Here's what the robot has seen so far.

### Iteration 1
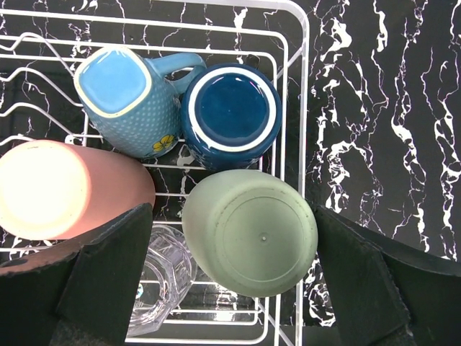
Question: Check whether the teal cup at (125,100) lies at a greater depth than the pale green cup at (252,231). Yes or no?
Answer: yes

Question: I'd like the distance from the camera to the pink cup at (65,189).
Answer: roughly 16.7 centimeters

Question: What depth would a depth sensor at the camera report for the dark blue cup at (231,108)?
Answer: roughly 22.8 centimeters

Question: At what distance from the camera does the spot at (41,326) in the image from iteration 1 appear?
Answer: roughly 6.6 centimeters


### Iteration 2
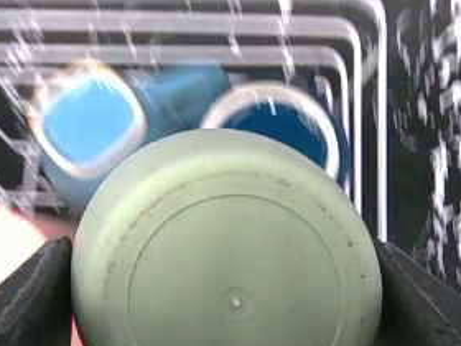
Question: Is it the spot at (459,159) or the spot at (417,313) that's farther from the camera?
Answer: the spot at (459,159)

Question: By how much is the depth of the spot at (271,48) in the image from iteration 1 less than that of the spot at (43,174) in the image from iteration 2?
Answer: 9.8 centimeters

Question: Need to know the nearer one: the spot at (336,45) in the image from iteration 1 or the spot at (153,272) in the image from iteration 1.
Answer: the spot at (153,272) in the image from iteration 1

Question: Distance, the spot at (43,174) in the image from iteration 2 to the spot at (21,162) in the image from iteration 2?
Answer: roughly 1.8 centimeters

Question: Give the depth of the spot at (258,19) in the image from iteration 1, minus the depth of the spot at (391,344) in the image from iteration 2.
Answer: 21.8 centimeters

